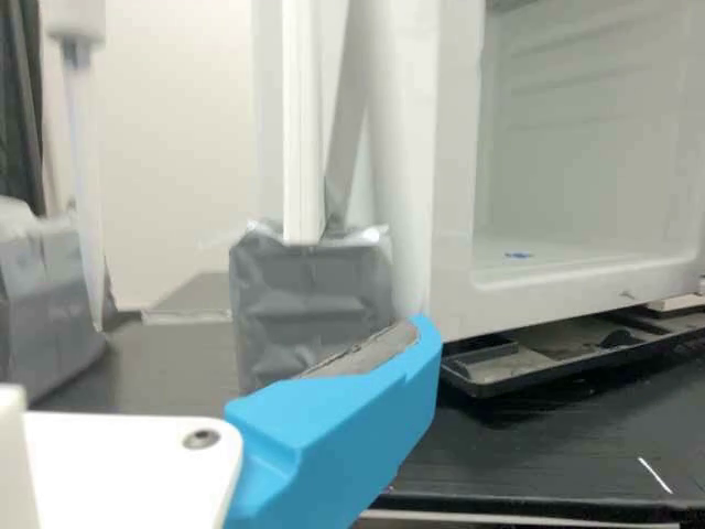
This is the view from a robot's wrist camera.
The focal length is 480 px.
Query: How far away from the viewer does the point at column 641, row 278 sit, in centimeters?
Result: Roughly 39.6 centimeters.
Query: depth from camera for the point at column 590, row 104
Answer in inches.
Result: Maybe 20.0 inches.
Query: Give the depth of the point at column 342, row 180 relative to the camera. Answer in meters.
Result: Somewhere near 0.374 meters.
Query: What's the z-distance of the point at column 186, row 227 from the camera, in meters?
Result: 1.151 meters or so.
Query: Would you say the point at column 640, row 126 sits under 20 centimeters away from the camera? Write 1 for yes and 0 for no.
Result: 0
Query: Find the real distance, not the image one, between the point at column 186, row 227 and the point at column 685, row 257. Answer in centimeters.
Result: Around 100.6 centimeters, point to point.
